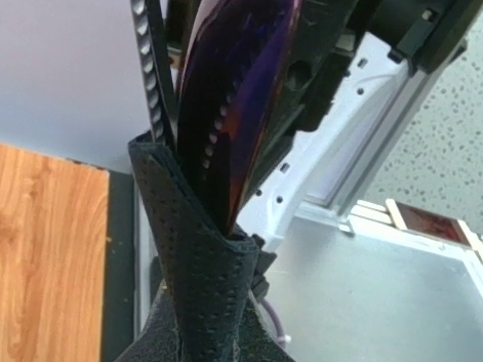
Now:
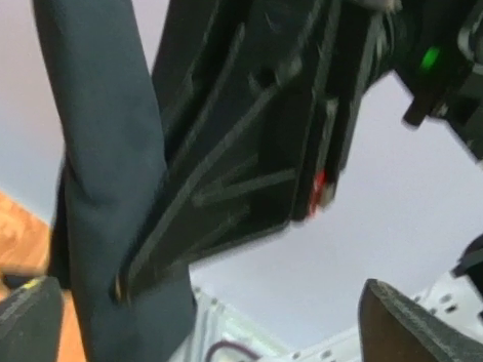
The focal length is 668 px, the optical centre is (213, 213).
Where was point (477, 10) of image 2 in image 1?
moved
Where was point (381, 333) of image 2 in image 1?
on the gripper
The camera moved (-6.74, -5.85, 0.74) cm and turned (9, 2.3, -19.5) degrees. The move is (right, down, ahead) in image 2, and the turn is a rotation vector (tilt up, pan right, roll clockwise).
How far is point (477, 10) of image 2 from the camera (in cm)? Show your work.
Same point in image 1: it moved, so can't triangulate
Estimated depth ≈ 29.5 cm
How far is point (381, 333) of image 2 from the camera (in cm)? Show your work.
Same point in image 1: it moves with the camera, so can't triangulate
Estimated depth ≈ 13.1 cm
